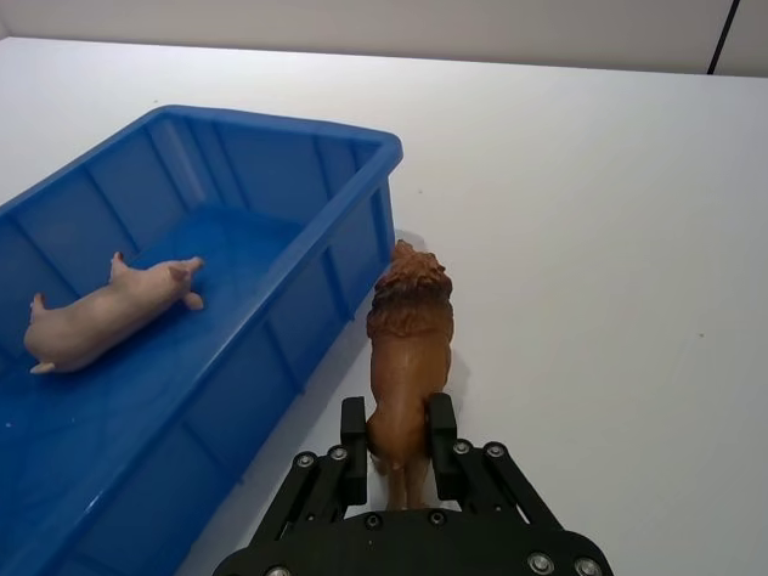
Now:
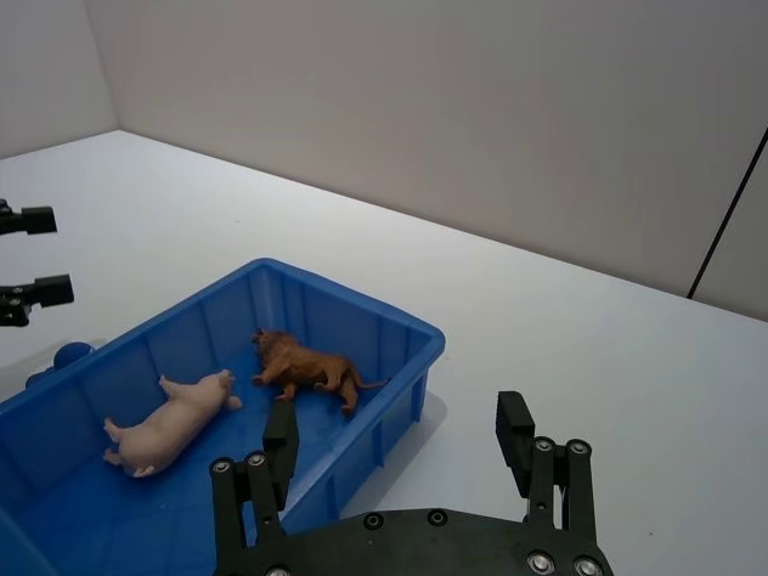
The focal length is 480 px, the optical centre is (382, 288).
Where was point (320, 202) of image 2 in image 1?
[251, 63]
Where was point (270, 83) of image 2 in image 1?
out of view
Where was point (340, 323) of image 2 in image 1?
[273, 164]
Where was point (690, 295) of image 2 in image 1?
[711, 71]
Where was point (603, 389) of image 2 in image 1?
[616, 188]
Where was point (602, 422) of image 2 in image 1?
[620, 223]
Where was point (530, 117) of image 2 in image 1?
out of view
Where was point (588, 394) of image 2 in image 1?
[599, 197]
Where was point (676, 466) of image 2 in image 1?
[720, 253]
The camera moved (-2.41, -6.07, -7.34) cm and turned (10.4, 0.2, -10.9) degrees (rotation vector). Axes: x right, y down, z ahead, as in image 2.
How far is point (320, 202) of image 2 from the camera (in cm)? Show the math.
Same point in image 1: (251, 63)
Lens distortion: small
With the camera's turn undone = (251, 63) rotated by (-10.4, -0.2, 10.9) degrees = (292, 142)
Parallax in y = 142 - 202 = -60 px
Pixels from centre = 142 - 288 = -146 px
Depth = (focal length · move down - pixels from centre · move ahead) / parallax = (480 · (-6.07) - (-146) · (-7.34)) / (-60) = (-2913.6 - 1071.64) / (-60) = -3985.24 / (-60) = 66.4 cm
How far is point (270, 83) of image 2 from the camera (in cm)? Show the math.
Same point in image 1: out of view, so can't triangulate
Depth by eye ≈ 65.5 cm
